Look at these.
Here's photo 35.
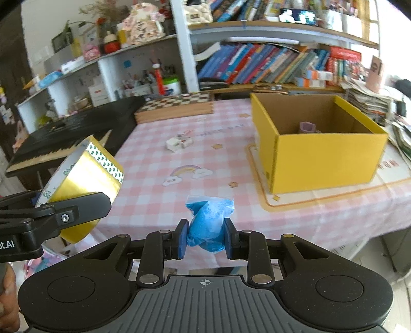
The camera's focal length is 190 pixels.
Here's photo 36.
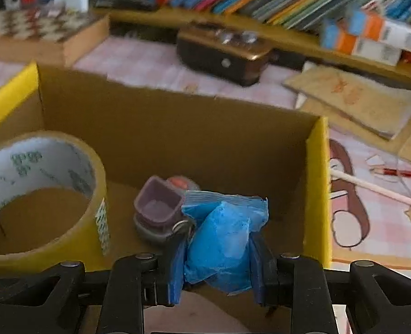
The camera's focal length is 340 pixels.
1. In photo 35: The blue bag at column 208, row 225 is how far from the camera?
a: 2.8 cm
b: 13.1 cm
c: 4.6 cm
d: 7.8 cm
b
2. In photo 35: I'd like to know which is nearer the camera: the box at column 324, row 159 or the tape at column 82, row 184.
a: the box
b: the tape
b
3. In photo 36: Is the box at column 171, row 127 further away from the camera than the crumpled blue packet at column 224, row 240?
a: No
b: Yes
b
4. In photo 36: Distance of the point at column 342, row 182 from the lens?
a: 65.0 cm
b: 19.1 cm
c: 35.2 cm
c
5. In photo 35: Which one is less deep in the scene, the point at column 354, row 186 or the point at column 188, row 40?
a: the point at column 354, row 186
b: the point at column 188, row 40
a
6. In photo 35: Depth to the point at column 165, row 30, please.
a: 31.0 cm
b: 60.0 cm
b
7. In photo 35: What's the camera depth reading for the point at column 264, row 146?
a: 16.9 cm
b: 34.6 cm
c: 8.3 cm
b
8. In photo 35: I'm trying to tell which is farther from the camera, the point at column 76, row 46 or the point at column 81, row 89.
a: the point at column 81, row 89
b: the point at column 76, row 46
a
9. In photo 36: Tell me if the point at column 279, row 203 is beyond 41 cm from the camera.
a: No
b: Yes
a
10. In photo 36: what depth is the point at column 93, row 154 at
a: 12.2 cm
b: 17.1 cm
b
